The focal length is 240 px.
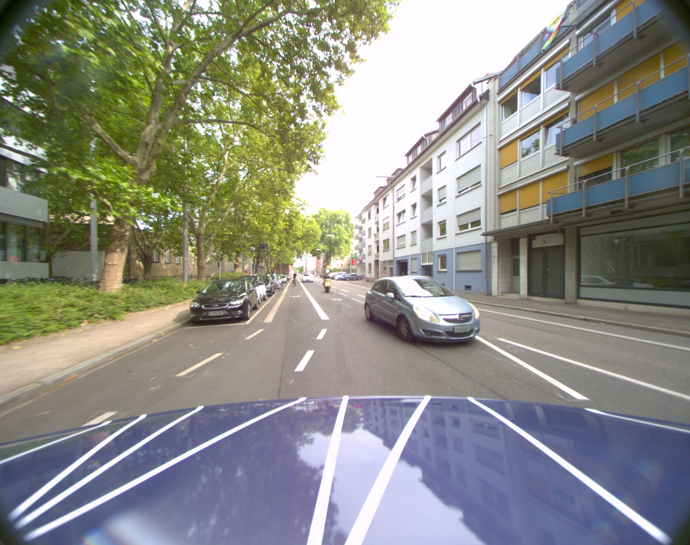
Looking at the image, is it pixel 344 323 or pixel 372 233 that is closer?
pixel 344 323

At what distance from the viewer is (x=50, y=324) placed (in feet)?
19.2

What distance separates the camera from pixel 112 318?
755 centimetres

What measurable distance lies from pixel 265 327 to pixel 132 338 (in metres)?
3.30

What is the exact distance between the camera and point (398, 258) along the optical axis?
28441 mm

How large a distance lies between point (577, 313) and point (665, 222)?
3.82 metres

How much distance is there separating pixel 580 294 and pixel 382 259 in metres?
23.9

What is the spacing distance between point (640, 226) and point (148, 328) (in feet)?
55.1

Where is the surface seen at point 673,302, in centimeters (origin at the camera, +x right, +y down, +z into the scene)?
(1051, 88, 780)

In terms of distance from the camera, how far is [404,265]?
2942cm

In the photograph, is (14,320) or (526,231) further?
(526,231)

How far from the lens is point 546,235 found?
38.4 ft

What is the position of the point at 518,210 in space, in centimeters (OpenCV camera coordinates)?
(935, -352, 1315)

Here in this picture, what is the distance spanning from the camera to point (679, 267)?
38.2 ft

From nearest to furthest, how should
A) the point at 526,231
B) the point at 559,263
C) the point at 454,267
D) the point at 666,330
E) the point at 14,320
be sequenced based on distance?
the point at 14,320
the point at 666,330
the point at 559,263
the point at 526,231
the point at 454,267

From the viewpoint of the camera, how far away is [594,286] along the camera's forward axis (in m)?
10.5

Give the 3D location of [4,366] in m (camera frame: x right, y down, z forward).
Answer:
(-6.19, 1.64, 4.38)

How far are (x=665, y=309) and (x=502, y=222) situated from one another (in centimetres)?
762

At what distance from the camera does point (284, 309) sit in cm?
1167

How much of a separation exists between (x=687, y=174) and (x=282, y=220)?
1042 inches

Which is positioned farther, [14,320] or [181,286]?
[181,286]

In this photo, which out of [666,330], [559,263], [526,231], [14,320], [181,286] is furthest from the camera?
[181,286]

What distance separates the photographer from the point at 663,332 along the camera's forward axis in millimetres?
6534
